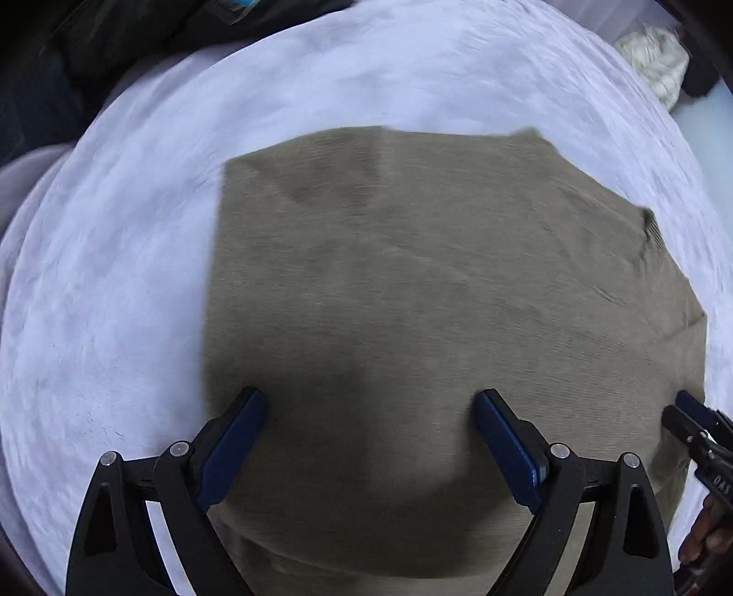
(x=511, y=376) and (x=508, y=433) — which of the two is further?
(x=511, y=376)

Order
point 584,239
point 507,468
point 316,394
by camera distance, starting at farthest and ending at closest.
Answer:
point 584,239, point 316,394, point 507,468

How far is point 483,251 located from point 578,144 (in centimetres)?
17.0

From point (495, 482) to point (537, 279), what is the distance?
0.102m

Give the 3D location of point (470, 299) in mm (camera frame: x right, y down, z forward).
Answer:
(46, -5, 121)

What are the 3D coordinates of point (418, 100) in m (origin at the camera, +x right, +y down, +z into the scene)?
(0.035, -0.144, 0.151)

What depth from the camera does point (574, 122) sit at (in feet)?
0.542

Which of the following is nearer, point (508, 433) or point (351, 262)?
point (508, 433)

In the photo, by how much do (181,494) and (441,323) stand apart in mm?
112

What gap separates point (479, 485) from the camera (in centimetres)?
10.4

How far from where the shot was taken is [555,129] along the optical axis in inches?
6.17

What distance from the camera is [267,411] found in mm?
102

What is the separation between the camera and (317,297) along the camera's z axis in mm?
114

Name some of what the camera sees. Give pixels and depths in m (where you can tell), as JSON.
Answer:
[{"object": "tan knitted sweater", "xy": [412, 298], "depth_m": 0.118}, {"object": "pale lilac blanket", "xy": [114, 298]}]

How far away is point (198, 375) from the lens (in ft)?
0.334

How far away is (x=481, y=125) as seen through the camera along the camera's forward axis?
0.148 metres

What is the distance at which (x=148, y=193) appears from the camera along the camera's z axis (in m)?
0.122

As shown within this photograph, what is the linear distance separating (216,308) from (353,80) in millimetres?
179
